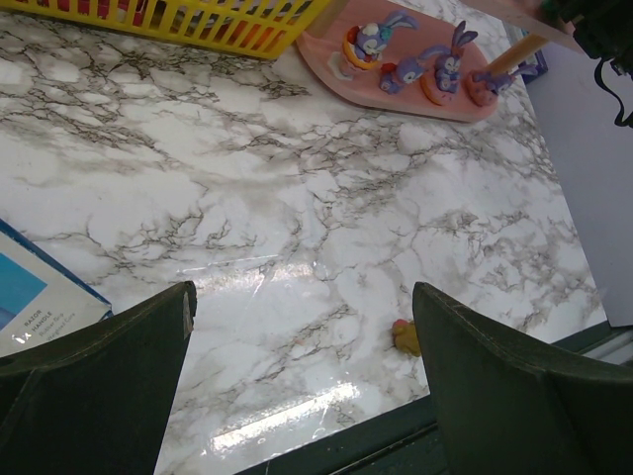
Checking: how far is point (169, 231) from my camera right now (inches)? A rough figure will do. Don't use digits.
Thirteen inches
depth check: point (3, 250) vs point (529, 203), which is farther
Point (529, 203)
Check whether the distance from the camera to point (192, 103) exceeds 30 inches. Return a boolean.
False
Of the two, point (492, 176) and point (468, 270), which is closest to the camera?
Point (468, 270)
